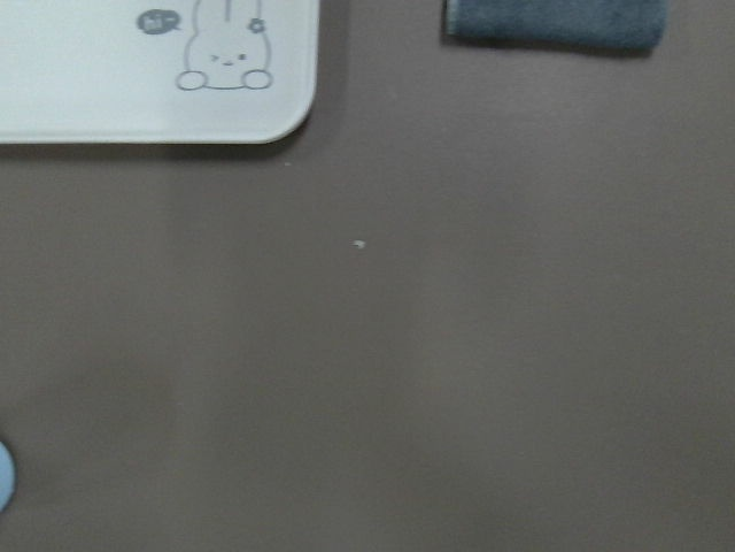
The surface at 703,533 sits 292 millimeters from the camera.
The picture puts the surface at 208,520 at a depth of 319 millimeters.
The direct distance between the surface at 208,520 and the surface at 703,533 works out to 283 millimeters.
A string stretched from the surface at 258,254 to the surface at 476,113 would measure 154 millimeters.
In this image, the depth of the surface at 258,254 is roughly 322 millimeters.
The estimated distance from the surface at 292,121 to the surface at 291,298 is 105 millimeters.
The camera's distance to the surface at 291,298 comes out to 319 millimeters.
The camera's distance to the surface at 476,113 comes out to 312 millimeters.
